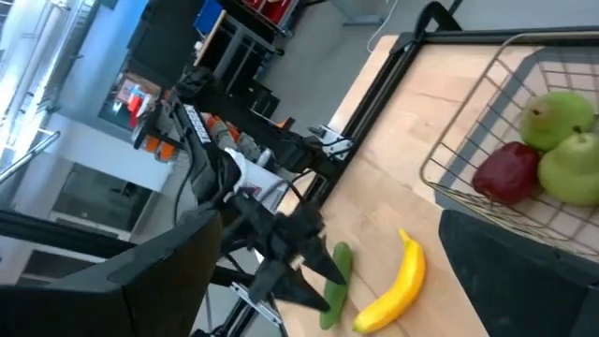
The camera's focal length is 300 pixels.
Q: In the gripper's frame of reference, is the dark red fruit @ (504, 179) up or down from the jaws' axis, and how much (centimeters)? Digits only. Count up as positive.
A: -8.9
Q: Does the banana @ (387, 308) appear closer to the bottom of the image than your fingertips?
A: yes
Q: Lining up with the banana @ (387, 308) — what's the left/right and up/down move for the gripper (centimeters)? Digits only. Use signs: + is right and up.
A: (12.6, -31.3)
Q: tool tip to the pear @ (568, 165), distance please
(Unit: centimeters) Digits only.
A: 35.4
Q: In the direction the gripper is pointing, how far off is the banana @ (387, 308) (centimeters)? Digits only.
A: 27.1
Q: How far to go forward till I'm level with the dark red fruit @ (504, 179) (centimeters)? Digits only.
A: 25.9
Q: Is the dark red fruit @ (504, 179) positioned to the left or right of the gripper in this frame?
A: right
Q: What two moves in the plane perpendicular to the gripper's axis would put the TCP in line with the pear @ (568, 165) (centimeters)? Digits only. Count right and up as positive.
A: (27.9, -5.3)
